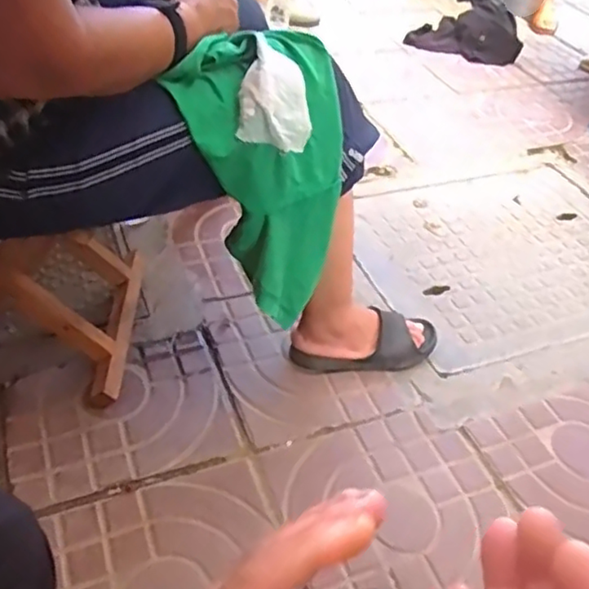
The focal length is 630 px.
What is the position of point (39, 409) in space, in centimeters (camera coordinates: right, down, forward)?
(-35.7, 16.2, 88.4)

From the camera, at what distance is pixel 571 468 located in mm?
903

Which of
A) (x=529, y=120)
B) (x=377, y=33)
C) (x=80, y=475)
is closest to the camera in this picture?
(x=80, y=475)

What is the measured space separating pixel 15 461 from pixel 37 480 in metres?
0.043

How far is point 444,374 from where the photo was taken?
102.1cm

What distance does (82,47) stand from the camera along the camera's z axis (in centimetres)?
54.7

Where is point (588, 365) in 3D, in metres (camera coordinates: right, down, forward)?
(0.494, 0.119, 1.061)

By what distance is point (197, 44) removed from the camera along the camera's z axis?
662 mm

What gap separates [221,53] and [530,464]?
2.267 feet

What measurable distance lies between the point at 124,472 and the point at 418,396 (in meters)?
0.449

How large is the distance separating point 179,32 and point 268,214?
21.6 cm

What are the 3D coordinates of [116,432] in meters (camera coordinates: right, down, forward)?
(-0.245, 0.190, 0.867)

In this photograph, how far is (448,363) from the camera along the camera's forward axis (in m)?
1.039

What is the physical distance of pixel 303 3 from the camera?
6.388 ft

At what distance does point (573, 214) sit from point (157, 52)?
104.1 cm

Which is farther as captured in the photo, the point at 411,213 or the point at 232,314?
the point at 411,213

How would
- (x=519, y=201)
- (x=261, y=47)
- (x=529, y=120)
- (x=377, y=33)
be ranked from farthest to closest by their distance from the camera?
(x=377, y=33) → (x=529, y=120) → (x=519, y=201) → (x=261, y=47)

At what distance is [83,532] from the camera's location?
771 millimetres

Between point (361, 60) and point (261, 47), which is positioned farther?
point (361, 60)

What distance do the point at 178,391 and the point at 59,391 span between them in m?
0.168

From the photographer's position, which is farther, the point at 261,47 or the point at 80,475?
the point at 80,475

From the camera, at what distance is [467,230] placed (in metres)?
1.301

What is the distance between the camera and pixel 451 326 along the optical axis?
3.614 feet
